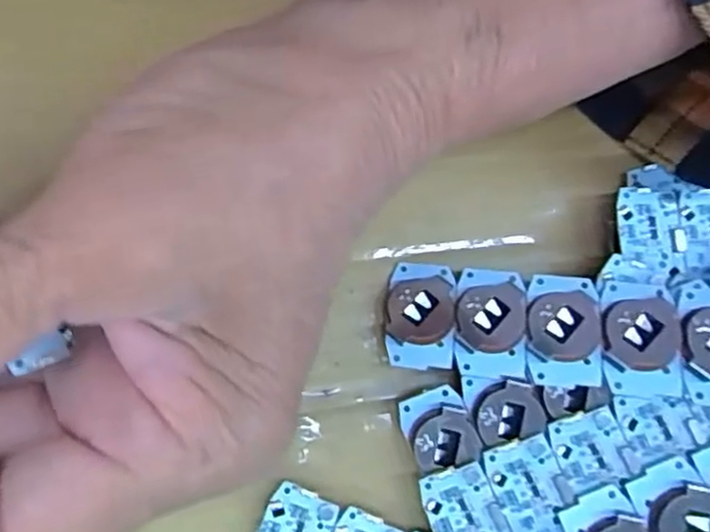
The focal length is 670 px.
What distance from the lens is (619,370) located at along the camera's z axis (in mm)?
188

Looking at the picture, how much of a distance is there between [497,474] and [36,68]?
0.171 m

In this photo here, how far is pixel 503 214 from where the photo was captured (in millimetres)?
211

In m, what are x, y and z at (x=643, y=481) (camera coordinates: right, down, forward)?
(0.069, 0.053, 0.190)

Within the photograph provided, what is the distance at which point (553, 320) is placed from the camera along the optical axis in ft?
0.624

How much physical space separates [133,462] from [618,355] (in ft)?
0.416

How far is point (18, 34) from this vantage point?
184mm

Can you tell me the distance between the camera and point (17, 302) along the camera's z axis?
0.339ft

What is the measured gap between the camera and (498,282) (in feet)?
0.645

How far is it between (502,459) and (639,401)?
3.7cm

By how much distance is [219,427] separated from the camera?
117mm

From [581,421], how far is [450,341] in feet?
0.123

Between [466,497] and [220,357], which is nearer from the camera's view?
[220,357]

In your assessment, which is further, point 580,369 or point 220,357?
point 580,369

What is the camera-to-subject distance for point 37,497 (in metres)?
0.114

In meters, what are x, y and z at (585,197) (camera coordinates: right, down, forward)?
(0.067, -0.022, 0.220)

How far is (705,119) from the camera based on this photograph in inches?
8.61

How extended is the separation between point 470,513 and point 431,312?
52 mm

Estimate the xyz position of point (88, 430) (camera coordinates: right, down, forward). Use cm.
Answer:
(-4.9, 3.0, 11.7)

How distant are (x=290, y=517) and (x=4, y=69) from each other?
15.0cm
